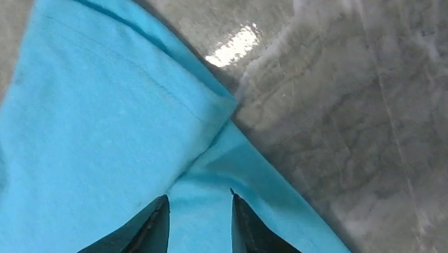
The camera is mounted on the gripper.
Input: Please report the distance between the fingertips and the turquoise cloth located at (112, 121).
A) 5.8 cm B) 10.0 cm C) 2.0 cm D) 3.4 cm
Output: A
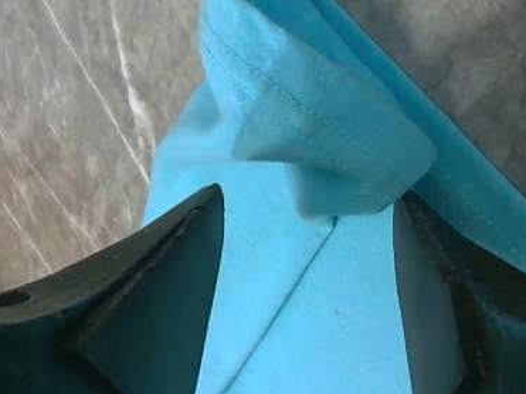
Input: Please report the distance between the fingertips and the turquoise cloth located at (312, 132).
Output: 1.9 cm
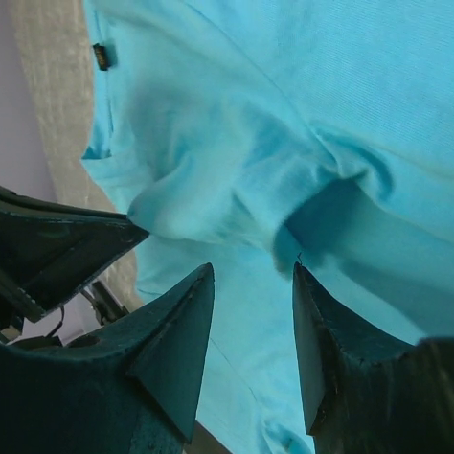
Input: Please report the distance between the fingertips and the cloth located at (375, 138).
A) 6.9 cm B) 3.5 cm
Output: A
